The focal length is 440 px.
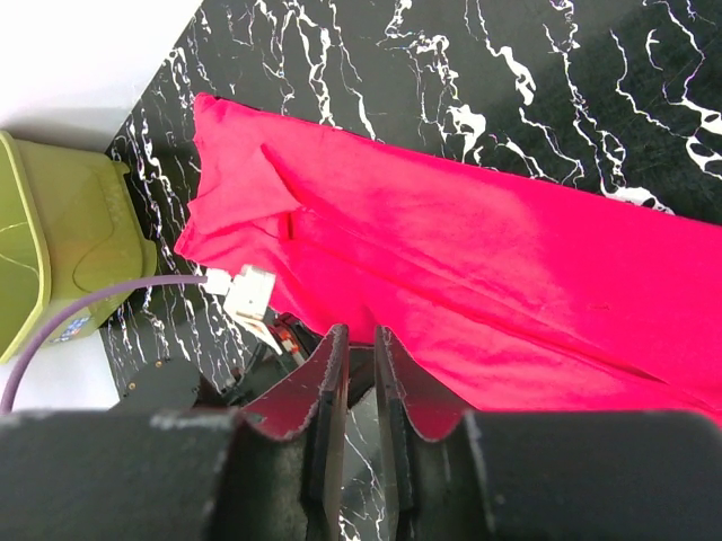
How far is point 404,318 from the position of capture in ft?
1.421

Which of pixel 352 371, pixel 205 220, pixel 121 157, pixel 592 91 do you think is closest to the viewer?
pixel 592 91

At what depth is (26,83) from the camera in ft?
1.939

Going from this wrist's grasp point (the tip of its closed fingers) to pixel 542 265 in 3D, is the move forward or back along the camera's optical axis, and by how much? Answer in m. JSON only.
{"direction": "forward", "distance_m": 0.201}

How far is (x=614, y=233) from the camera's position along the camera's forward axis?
1.039 feet

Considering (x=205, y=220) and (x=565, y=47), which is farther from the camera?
(x=205, y=220)

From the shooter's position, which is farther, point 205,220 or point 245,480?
point 205,220

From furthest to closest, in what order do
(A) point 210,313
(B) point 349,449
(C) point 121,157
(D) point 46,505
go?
(C) point 121,157, (A) point 210,313, (B) point 349,449, (D) point 46,505

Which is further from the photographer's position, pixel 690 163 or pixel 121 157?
pixel 121 157

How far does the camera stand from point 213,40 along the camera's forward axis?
569 millimetres

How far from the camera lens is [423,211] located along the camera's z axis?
0.409 m

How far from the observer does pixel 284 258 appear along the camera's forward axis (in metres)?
0.506

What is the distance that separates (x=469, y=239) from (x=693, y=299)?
0.165 metres

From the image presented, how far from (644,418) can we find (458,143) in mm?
376

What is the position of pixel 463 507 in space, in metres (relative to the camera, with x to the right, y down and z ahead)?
(0.012, 0.028, 0.054)

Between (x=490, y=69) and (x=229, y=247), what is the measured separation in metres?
0.372

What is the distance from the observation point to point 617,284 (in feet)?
1.046

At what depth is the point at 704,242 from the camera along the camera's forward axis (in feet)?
0.935

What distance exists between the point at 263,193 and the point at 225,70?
18.6cm

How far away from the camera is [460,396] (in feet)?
0.284

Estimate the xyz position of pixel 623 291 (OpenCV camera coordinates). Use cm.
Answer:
(18.7, 1.2, 31.7)

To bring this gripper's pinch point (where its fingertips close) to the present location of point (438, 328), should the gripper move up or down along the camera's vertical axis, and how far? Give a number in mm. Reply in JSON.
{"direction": "down", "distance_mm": 30}

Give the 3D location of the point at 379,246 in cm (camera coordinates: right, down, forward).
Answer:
(1.4, -2.9, 44.1)

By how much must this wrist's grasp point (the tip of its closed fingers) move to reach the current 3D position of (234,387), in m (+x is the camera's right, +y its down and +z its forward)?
(-0.106, 0.072, 0.211)

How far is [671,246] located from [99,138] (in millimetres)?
827

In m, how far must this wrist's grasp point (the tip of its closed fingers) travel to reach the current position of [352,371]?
0.265

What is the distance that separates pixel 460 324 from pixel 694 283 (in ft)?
0.575
